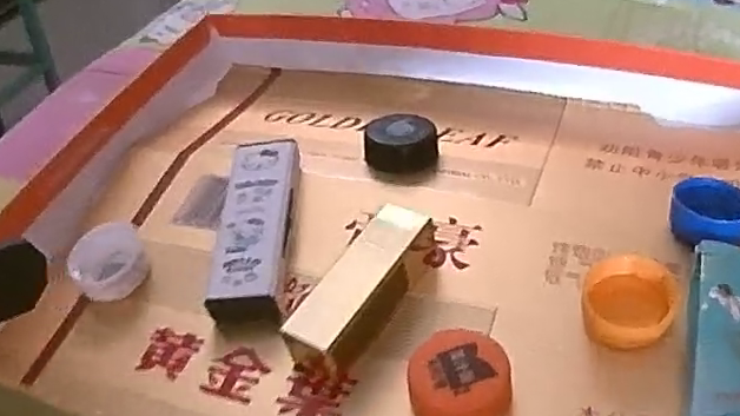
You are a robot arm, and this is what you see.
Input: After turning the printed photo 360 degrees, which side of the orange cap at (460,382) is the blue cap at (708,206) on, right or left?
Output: Right.
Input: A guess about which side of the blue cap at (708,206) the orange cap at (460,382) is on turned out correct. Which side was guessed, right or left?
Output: Left.
